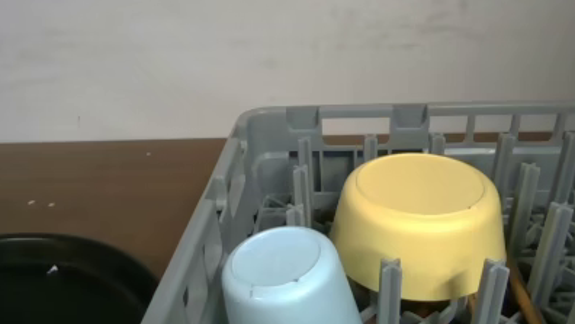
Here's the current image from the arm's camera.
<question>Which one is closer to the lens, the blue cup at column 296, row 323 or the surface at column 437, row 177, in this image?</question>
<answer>The blue cup at column 296, row 323.</answer>
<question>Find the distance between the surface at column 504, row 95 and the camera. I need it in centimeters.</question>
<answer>59.0 centimeters.</answer>
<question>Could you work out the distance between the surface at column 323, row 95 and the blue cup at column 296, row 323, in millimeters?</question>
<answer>432 millimeters.</answer>
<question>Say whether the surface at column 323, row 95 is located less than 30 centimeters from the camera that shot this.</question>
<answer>No.</answer>
